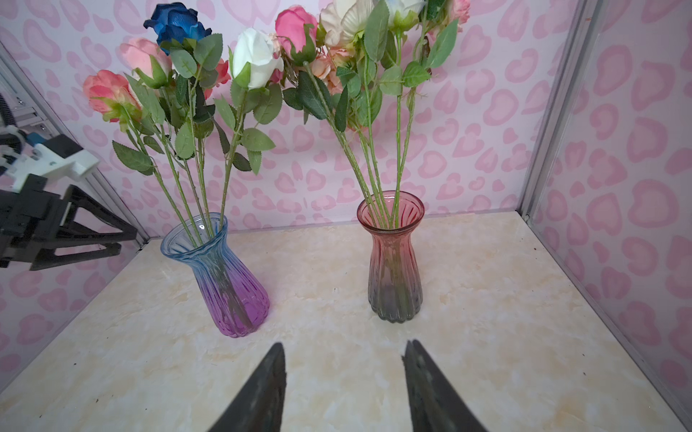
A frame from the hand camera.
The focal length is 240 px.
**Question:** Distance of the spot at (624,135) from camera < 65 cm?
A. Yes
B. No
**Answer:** A.

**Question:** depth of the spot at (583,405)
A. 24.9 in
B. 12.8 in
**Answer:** B.

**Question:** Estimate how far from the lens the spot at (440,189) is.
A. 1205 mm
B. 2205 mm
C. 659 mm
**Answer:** C.

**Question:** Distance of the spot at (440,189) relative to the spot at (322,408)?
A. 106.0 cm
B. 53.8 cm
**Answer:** B.

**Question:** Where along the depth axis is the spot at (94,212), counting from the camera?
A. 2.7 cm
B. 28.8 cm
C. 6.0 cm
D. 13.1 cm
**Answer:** B.

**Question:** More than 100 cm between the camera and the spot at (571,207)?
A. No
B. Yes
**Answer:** A.

